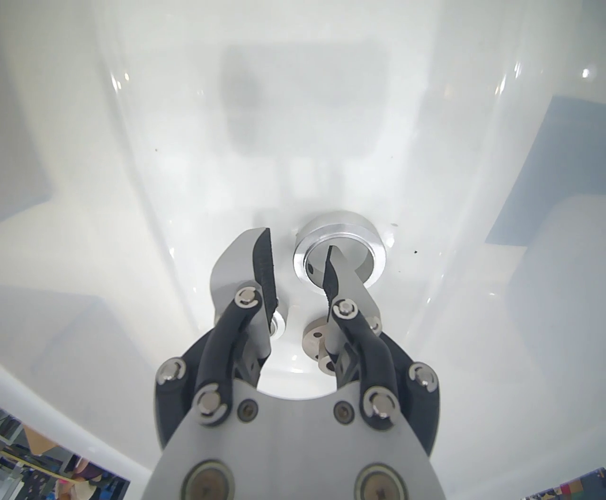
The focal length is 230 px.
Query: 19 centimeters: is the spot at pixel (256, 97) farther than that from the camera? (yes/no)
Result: no
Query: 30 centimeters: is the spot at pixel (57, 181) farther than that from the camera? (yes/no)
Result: no
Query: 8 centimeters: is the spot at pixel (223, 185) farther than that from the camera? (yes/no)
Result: yes
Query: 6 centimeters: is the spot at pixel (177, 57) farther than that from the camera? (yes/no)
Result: yes
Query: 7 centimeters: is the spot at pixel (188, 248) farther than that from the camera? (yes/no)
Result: yes
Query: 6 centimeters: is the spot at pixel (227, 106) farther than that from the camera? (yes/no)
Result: yes
